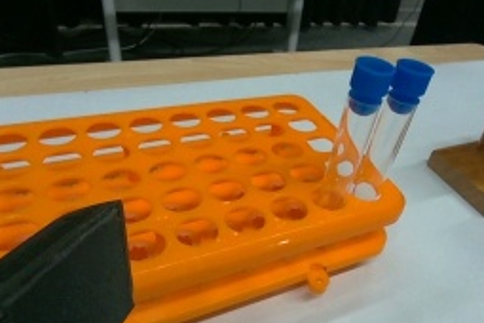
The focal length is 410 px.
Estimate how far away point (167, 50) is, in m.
1.879
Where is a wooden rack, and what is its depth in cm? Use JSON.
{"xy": [477, 168], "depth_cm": 31.3}
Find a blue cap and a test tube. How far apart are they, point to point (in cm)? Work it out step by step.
Blue cap: pixel (371, 76), depth: about 15.7 cm
Test tube: pixel (414, 73), depth: about 16.9 cm
Offset in the image plane: about 2.1 cm
Depth offset = 16.9 - 15.7 = 1.2 cm
Distance = sqrt(offset in the image plane^2 + depth offset^2) = sqrt(2.1^2 + 1.2^2) = 2.4 cm
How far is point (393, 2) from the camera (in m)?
2.518
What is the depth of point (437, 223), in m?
0.282
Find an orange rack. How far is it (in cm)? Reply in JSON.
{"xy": [209, 168], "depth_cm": 21.6}
